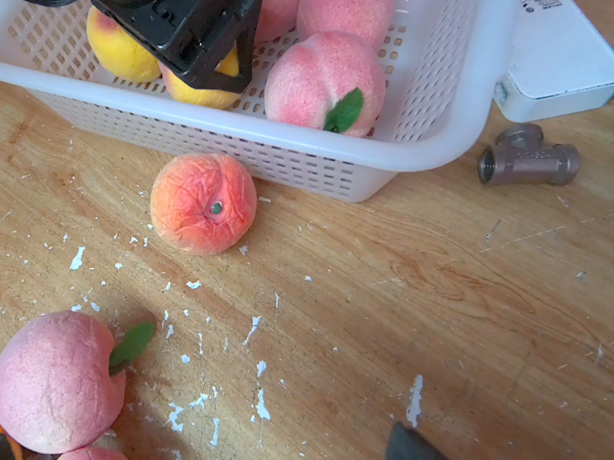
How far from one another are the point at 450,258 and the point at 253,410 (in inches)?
6.31

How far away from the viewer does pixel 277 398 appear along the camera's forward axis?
0.801ft

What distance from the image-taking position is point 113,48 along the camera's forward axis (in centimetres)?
30.0

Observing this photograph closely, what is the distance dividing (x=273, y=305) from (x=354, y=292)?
5.4 centimetres

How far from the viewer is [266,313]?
26.7 centimetres

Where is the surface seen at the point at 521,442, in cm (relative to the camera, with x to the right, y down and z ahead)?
(10.9, 10.7, 24.6)

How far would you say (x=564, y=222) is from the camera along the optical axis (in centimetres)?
30.6

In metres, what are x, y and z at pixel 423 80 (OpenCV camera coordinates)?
(0.076, -0.098, 0.304)

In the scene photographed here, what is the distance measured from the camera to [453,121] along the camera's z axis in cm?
20.7

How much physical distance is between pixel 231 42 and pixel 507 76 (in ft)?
0.68

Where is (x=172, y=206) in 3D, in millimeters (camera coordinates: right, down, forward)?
(-84, -14, 228)

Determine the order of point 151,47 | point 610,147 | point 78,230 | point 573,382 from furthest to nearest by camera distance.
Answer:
point 610,147
point 78,230
point 573,382
point 151,47

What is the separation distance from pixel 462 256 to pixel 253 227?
0.14 metres

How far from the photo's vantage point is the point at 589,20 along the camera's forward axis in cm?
35.6

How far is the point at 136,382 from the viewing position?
24.0cm

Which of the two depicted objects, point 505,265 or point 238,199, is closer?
point 238,199

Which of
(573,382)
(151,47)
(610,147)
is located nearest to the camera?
(151,47)

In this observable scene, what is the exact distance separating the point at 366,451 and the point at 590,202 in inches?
8.37

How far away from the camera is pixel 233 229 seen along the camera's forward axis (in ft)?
0.81

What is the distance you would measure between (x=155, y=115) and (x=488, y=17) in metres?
0.19

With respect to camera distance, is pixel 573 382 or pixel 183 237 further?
pixel 573 382

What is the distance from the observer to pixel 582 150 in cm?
33.1

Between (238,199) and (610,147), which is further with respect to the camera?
(610,147)
